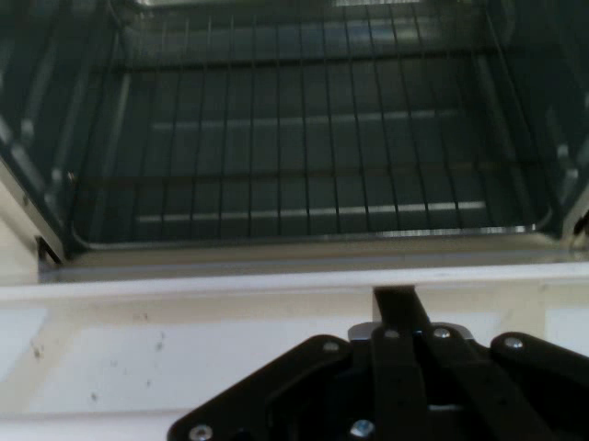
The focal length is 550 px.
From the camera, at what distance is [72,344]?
0.43 meters

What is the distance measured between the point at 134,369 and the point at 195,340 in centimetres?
4.8

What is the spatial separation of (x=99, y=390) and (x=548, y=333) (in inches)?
12.73

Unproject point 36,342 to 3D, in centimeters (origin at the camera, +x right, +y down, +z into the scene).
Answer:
(-19.8, 9.4, 43.1)

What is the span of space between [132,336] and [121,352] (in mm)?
13

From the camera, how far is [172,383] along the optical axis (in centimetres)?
40.4

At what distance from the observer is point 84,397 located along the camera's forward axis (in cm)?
40.3

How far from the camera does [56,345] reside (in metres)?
0.43

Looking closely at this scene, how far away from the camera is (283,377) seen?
4.76 inches

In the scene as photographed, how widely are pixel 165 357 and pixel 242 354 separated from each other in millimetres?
58

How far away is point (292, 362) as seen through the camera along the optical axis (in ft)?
0.41

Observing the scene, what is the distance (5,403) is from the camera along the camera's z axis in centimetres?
40.3

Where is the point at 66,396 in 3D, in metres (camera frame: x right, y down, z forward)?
(-0.164, 0.128, 0.404)

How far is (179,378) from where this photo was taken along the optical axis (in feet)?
1.33

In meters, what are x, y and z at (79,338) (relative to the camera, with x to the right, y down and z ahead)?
(-0.165, 0.091, 0.430)

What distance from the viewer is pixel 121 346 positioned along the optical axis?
0.42 meters
